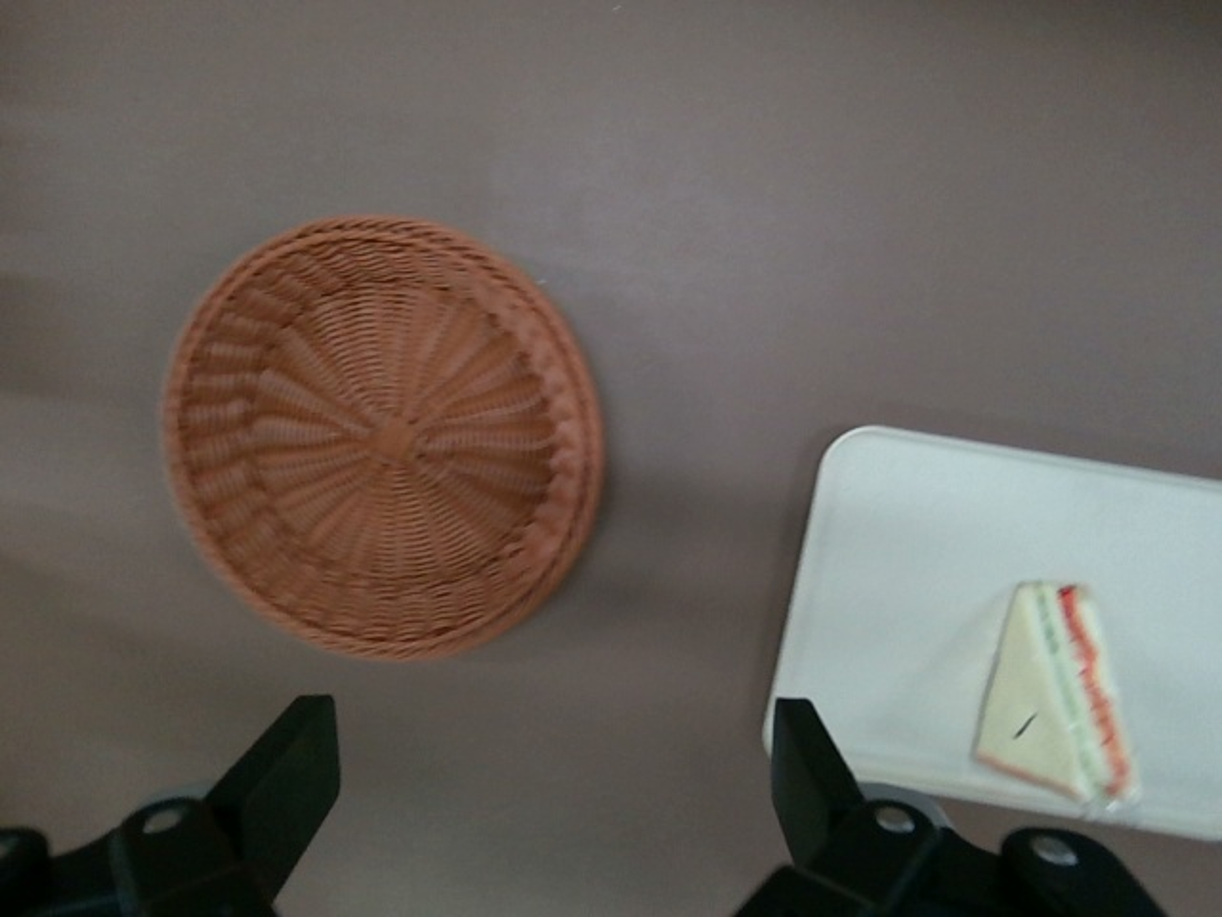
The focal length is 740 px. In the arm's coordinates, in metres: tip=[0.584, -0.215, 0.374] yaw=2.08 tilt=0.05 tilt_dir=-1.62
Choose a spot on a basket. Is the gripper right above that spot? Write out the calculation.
Basket: pixel (384, 425)
Going straight down, the gripper lands at: (620, 470)
Error right in the picture ≈ -0.164 m
Error up in the picture ≈ 0.034 m
Picture right, in the arm's axes = (cos(yaw), sin(yaw)) = (cos(2.08), sin(2.08)) = (-0.487, 0.873)
Picture up, in the arm's axes = (-sin(yaw), cos(yaw)) = (-0.873, -0.487)
Move = error right * picture right + error up * picture up = -0.164 * (-0.487, 0.873) + 0.034 * (-0.873, -0.487) = (0.050, -0.160) m
Goal = tip + move = (0.584, -0.215) + (0.050, -0.160) = (0.634, -0.375) m
Distance to move = sqrt(0.050^2 + (-0.160)^2) = 0.168 m
Lined up (within 0.02 m)? 0.168 >= 0.02, so no
